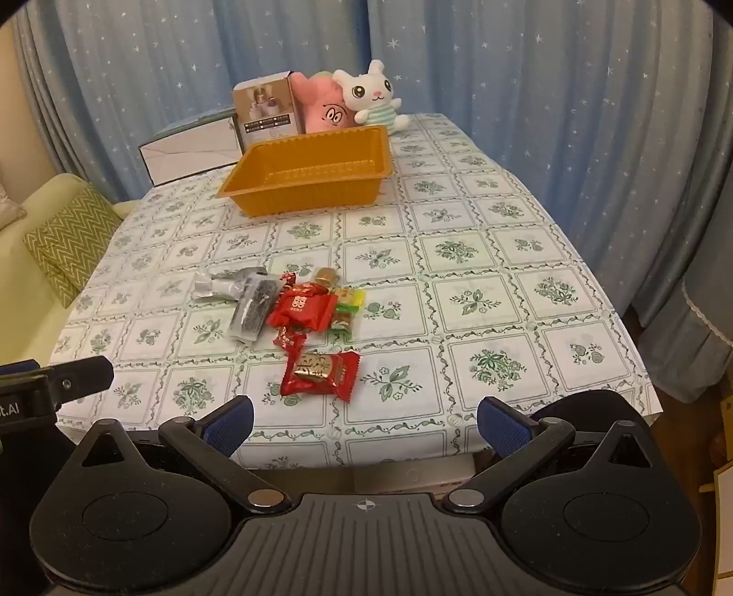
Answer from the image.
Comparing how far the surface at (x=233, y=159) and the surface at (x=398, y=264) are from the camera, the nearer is the surface at (x=398, y=264).
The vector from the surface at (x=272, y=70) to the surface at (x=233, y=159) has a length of 0.39 meters.
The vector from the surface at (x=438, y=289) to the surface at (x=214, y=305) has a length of 0.27 meters.
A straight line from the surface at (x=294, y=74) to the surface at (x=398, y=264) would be 0.57 meters long.
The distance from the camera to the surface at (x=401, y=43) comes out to 0.68 meters.
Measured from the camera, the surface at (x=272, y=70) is 0.82 meters away.
